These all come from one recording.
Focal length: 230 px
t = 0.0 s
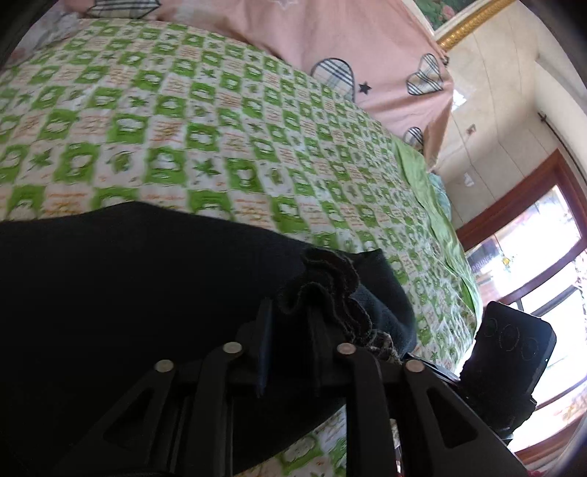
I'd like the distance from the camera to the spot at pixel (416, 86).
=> 53.5 cm from the camera.
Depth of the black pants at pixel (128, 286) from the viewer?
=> Roughly 8.9 cm.
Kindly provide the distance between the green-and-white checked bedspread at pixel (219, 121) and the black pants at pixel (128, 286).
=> Approximately 21.9 cm.
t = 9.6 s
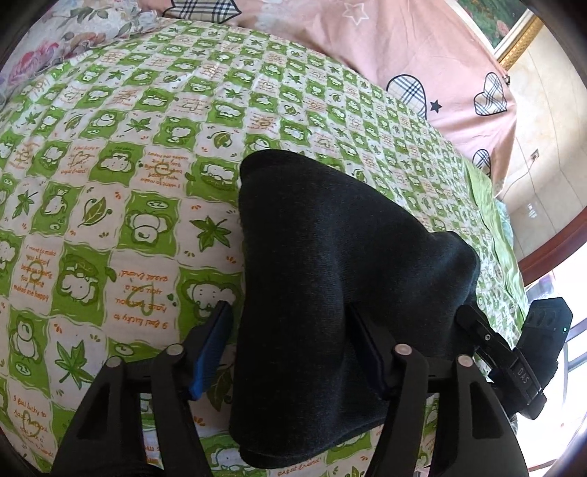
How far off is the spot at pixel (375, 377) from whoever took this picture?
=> Depth: 6.7 cm.
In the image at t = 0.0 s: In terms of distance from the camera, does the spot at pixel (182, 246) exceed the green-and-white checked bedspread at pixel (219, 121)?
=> No.
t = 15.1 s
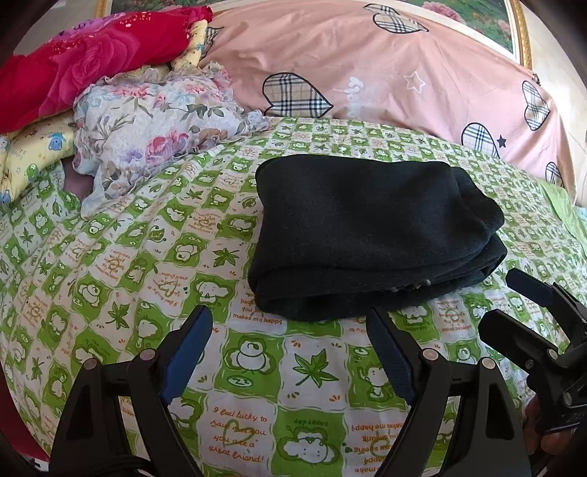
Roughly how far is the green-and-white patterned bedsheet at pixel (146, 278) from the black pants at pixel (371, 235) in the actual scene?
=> Roughly 17.7 cm.
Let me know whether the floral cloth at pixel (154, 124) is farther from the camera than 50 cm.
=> No.
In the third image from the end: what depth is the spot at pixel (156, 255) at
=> It's roughly 10.2 cm from the lens.
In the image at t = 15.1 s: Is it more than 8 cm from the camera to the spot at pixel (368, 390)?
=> Yes.
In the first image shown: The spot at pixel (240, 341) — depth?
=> Depth: 7.8 cm.
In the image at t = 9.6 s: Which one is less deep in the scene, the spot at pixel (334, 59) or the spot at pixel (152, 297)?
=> That's the spot at pixel (152, 297).
